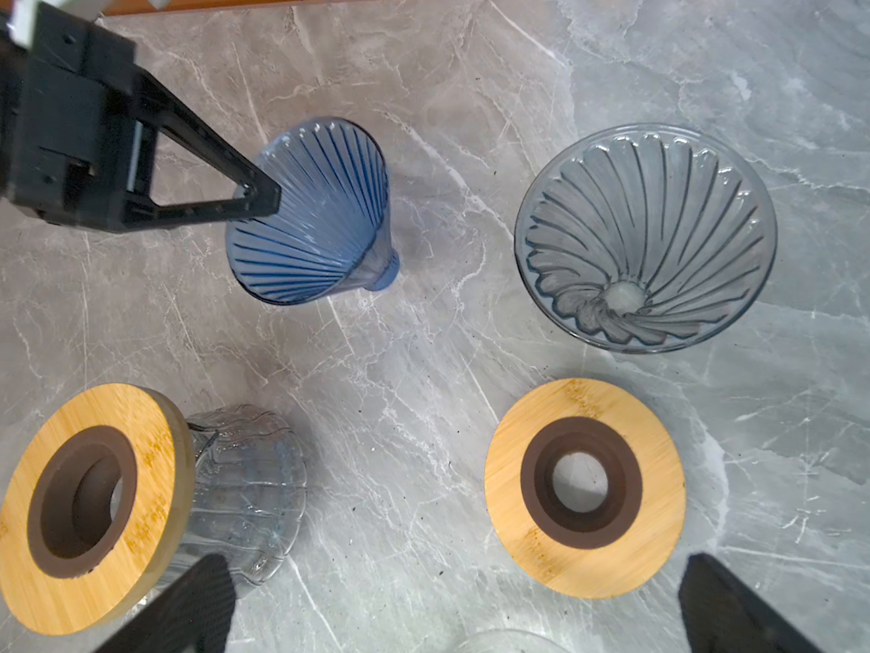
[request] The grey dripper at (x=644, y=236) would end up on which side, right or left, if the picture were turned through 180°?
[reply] left
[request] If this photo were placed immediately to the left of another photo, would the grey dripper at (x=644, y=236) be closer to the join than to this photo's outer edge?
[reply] yes
